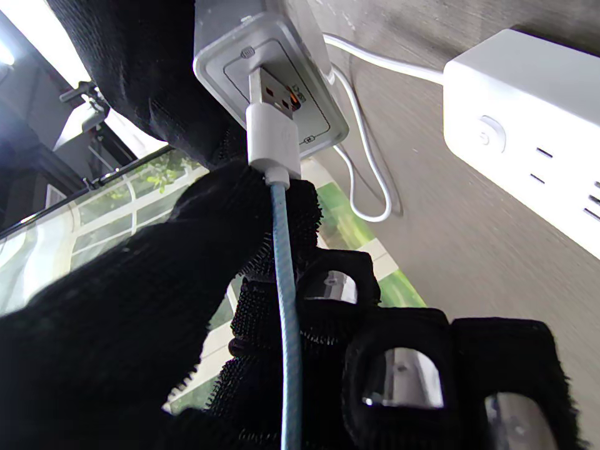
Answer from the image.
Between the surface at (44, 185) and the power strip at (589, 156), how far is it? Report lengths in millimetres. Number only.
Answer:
3154
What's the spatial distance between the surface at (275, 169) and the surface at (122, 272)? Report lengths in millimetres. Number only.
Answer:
54
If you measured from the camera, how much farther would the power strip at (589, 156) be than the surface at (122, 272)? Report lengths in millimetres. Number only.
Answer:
34
